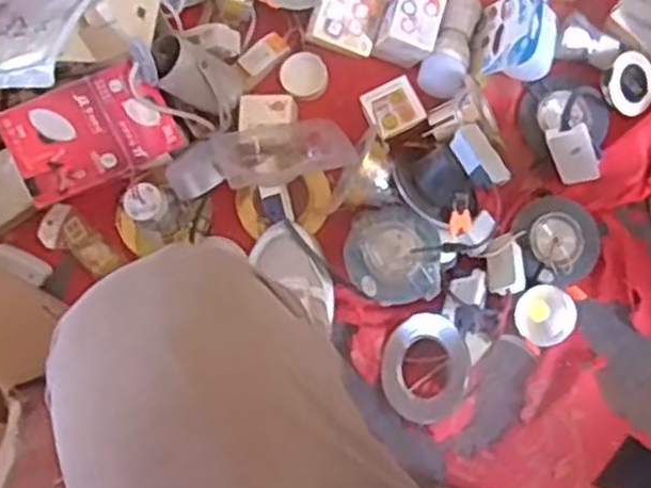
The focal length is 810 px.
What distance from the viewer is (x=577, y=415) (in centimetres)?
79.1

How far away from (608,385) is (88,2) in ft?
2.088

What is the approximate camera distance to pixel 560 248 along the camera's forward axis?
811mm

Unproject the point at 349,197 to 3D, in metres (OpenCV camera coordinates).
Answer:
(0.025, -0.047, 0.793)

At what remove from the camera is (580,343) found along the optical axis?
791 millimetres

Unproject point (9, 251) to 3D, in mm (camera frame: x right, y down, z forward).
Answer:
(-320, 4, 876)

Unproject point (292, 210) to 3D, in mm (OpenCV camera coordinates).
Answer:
(-32, -37, 859)

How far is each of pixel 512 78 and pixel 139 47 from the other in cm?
38.9

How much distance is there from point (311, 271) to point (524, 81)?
0.998 feet

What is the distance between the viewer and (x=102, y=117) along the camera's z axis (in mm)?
812

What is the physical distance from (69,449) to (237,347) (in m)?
0.083

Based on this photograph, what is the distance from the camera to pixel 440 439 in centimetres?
80.1

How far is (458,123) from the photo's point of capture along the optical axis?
79.3cm

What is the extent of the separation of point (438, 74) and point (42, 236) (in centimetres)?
44.2

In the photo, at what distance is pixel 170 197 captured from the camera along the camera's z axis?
85.1 cm

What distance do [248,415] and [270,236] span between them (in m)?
0.454

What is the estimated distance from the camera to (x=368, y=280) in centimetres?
78.3

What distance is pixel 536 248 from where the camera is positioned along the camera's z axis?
2.646 ft
